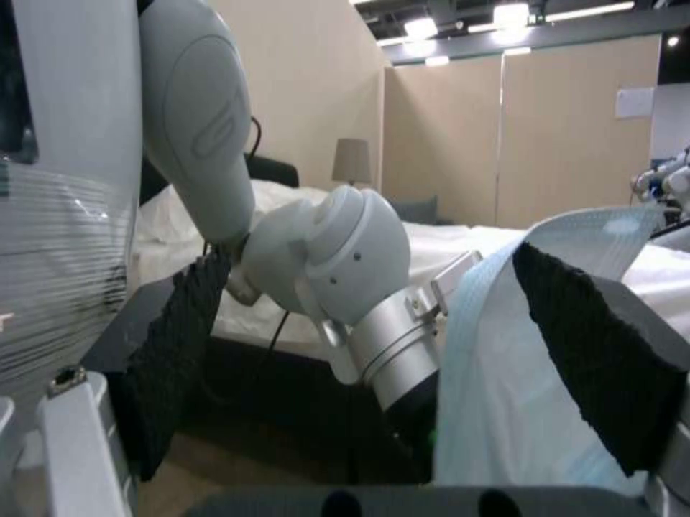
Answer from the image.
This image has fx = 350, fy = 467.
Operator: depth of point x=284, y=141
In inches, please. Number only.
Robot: 86.0
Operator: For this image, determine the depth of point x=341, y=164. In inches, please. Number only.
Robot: 96.4
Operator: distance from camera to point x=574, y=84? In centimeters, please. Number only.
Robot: 336.2
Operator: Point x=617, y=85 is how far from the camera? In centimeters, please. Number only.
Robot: 326.0
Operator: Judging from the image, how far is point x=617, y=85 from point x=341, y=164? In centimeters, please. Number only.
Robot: 278.4
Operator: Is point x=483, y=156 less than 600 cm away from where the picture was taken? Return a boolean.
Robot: true
